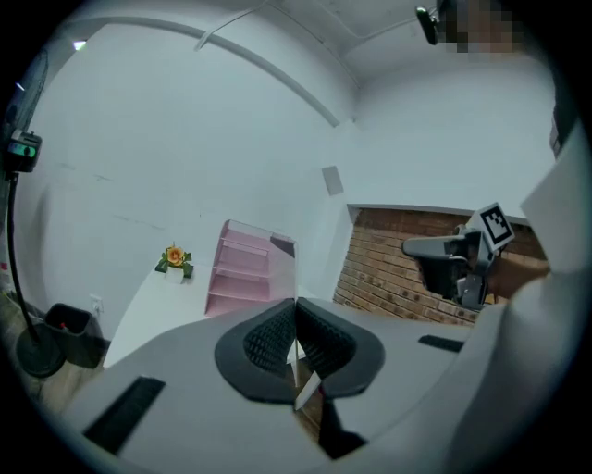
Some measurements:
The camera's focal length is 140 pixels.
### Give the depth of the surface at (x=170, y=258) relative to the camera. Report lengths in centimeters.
36.4

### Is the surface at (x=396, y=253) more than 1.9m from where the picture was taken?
No.

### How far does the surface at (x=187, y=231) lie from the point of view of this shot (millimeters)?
586

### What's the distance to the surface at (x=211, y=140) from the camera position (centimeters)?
57.2

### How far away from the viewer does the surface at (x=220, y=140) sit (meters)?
0.599

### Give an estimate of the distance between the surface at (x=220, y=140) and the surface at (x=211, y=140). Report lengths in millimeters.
49

